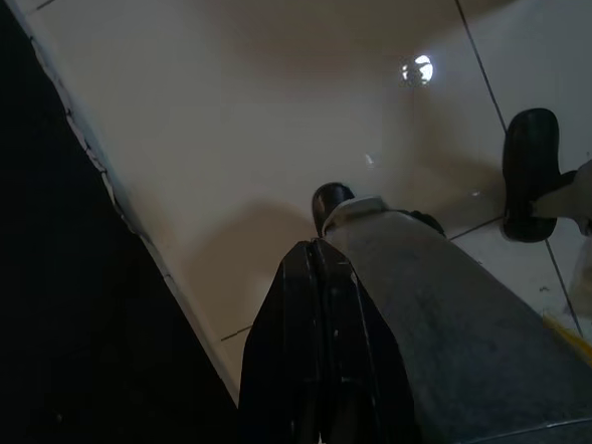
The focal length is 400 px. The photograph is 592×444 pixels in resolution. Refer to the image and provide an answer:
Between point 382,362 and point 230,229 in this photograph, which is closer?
point 382,362

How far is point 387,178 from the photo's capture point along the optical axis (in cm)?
59.9

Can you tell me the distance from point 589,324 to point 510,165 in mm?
299

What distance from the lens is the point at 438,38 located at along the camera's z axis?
56.3 cm

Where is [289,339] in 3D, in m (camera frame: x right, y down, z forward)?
(-0.001, 0.021, 0.074)

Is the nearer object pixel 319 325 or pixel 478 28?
pixel 319 325

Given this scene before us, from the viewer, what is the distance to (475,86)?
1.893ft

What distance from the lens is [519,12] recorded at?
1.832 ft

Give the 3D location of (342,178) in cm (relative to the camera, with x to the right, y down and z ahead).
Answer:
(6.8, -6.5, 59.7)

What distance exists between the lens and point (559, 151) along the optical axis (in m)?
0.60

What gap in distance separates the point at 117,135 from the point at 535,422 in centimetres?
59.4

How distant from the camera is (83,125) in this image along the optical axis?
56.2 cm

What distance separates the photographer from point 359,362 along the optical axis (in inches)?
2.76

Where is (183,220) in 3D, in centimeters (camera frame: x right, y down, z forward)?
(-16.9, -0.2, 59.8)

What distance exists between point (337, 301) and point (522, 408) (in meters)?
0.06

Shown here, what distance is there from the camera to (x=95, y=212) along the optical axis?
57.9cm

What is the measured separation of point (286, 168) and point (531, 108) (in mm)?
364

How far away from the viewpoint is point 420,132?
23.13 inches

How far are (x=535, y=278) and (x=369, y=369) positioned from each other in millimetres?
676
